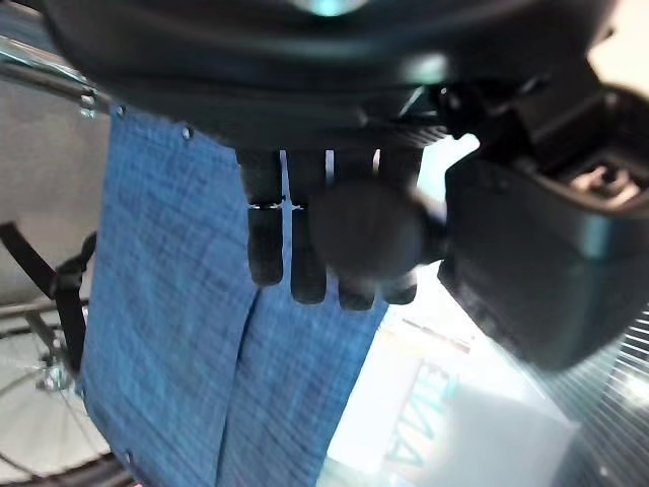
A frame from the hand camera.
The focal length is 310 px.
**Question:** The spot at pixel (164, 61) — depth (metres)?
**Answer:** 0.05 metres

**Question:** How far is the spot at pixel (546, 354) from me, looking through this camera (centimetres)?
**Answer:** 6 centimetres

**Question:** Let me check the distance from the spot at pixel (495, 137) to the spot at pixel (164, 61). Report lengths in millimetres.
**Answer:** 57 millimetres

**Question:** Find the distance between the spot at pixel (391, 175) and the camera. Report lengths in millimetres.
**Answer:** 111 millimetres

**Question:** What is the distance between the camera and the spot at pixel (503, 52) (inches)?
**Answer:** 2 inches

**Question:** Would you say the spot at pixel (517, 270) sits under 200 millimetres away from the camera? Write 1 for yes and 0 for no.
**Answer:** 1

